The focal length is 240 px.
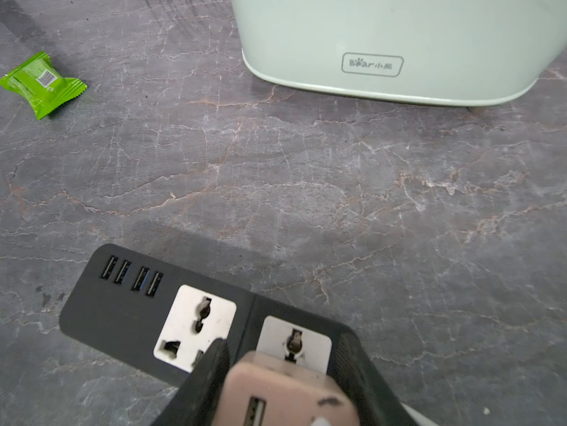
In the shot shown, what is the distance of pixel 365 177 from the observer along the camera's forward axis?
0.175 meters

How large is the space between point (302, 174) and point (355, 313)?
9.7 cm

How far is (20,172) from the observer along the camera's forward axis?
21.7cm

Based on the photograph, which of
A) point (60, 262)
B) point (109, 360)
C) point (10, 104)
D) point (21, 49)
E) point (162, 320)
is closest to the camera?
point (162, 320)

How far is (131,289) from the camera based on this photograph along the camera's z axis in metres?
0.120

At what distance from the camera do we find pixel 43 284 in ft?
0.570

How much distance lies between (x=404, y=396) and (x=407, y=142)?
0.155 m

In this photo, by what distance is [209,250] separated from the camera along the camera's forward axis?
0.168 metres

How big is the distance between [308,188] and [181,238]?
0.326 feet

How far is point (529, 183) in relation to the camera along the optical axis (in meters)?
0.160

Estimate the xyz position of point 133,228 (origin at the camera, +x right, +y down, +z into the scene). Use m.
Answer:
(-0.115, 0.011, 0.182)

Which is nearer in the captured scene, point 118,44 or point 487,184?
point 487,184

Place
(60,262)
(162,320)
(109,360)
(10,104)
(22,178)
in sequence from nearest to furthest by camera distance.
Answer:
(162,320) < (109,360) < (60,262) < (22,178) < (10,104)

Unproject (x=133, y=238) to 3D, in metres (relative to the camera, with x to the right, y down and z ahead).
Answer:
(-0.113, 0.018, 0.179)

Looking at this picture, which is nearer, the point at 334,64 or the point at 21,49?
the point at 334,64

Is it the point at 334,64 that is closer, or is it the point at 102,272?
the point at 102,272

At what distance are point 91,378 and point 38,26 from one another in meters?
0.411

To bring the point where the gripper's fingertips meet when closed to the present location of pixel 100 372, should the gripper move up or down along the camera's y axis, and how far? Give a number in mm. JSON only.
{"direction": "down", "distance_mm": 42}

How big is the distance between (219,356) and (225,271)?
81 mm

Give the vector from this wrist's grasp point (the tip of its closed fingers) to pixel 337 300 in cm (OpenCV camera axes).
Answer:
(3.3, 0.0, 5.2)

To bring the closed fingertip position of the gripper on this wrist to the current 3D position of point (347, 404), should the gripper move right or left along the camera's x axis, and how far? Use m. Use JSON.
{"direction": "right", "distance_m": 0.018}

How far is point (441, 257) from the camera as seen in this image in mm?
150

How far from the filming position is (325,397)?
65 millimetres

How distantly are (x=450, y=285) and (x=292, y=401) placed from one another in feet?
0.416

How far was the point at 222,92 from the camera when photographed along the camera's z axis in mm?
225

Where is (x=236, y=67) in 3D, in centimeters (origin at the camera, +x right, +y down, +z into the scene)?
(-4.6, -13.4, 23.5)

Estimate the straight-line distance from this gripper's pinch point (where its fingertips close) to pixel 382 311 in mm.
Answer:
75
